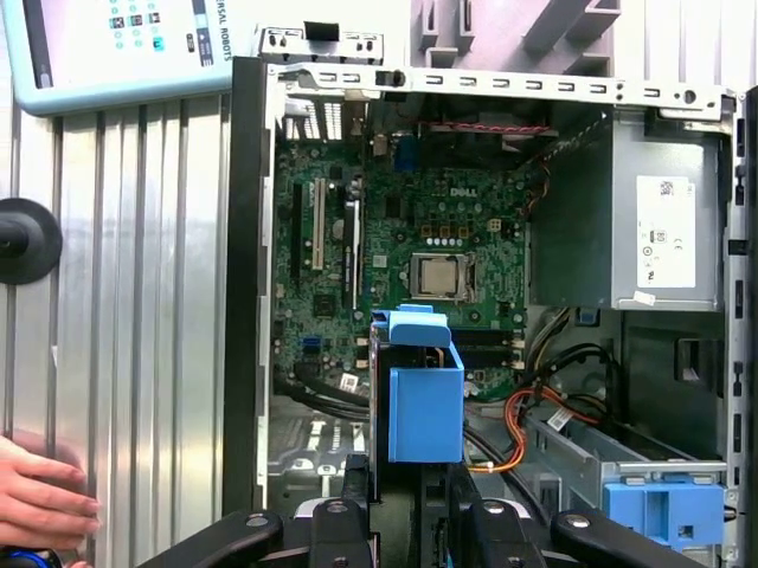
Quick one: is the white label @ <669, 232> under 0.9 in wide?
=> no
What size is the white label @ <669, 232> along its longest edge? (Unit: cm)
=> Measured end to end, the white label @ <669, 232> is approximately 7.8 cm.
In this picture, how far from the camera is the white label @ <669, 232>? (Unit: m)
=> Relative to the camera, the white label @ <669, 232> sits at a depth of 0.326 m.
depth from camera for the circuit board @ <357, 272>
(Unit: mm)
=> Along the camera's viewing axis, the circuit board @ <357, 272> is 383 mm out.
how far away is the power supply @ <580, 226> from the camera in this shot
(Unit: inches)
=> The estimated depth of the power supply @ <580, 226> from the camera is 14.5 in.
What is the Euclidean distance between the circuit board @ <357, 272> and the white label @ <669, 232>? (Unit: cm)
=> The 3D distance between the circuit board @ <357, 272> and the white label @ <669, 232> comes to 23.1 cm.
